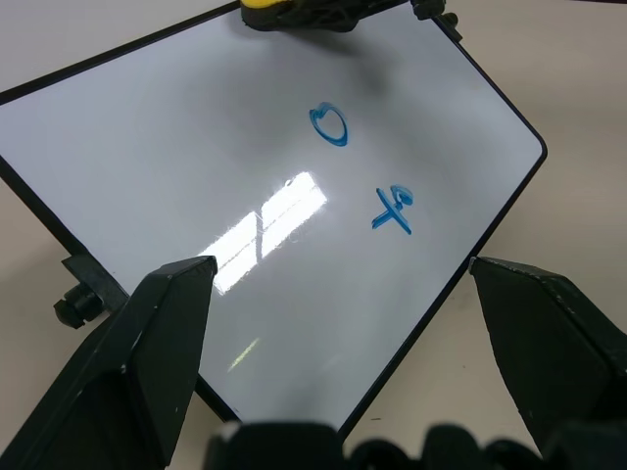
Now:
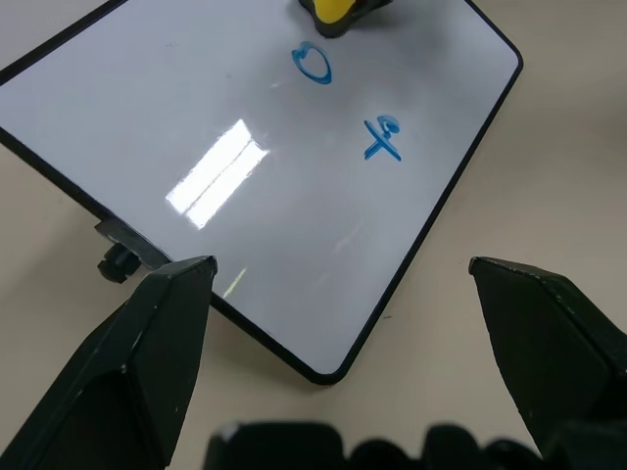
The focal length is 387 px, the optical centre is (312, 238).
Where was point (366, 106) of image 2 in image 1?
[380, 173]
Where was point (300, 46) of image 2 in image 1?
[319, 106]
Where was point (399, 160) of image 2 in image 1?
[409, 233]
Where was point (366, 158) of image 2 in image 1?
[374, 227]
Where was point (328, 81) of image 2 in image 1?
[344, 144]
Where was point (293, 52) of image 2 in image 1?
[311, 111]
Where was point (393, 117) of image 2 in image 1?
[407, 188]
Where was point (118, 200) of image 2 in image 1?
[95, 235]
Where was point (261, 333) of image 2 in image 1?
[230, 412]
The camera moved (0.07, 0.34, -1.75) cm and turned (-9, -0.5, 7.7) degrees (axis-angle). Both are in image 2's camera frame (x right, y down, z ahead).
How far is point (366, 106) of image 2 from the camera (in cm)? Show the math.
Same point in image 1: (380, 173)
Lens distortion: small
With the camera's turn undone = (380, 173) rotated by (9, 0.5, -7.7) degrees = (372, 99)
Disparity in y = 99 - 106 = -7 px, too small to triangulate
Estimated depth: about 21.4 cm
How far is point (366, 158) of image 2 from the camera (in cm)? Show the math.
Same point in image 1: (374, 227)
Lens distortion: small
With the camera's turn undone = (374, 227) rotated by (9, 0.5, -7.7) degrees = (372, 157)
Disparity in x = 372 - 366 = 6 px, too small to triangulate
Estimated depth: about 20.5 cm
